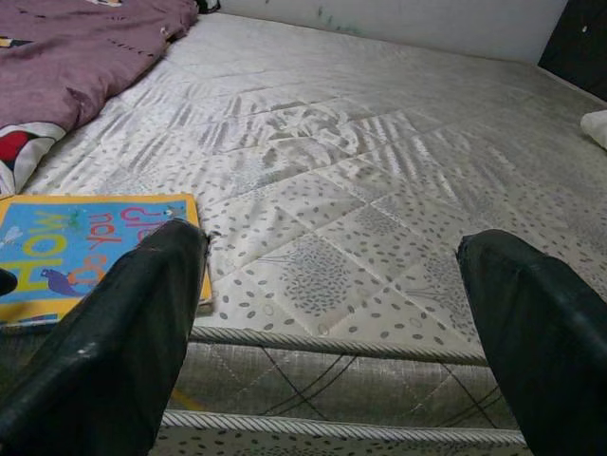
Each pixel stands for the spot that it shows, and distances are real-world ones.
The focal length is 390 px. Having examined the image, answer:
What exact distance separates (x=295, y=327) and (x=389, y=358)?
0.260 ft

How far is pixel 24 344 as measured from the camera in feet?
0.918

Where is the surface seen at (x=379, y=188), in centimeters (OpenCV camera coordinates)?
(10.1, -4.7, 52.0)

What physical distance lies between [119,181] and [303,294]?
10.19 inches

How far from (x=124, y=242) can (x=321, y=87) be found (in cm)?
60.8

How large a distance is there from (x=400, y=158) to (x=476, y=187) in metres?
0.120

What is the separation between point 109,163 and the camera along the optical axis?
1.542 ft

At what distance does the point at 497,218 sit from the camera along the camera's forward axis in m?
0.506

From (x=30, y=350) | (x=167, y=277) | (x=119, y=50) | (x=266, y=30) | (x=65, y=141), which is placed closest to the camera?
(x=167, y=277)

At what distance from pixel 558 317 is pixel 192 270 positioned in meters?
0.072

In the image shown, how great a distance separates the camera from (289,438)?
0.320 metres

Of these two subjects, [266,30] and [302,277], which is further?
[266,30]

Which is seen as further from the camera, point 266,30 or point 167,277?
point 266,30

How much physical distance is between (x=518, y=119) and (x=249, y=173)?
0.712 meters

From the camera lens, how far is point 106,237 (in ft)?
1.166

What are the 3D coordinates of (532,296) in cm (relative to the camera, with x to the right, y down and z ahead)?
(4.2, 1.3, 7.1)

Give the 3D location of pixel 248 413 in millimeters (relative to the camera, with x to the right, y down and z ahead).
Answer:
(-45, 150, 306)

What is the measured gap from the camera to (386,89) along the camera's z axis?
903 millimetres

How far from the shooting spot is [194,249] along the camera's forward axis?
0.295 feet

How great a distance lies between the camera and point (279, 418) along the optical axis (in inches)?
12.14

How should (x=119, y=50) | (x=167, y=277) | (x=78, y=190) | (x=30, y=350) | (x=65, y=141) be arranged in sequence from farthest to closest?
(x=119, y=50)
(x=65, y=141)
(x=78, y=190)
(x=30, y=350)
(x=167, y=277)

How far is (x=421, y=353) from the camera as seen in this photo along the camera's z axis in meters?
0.312
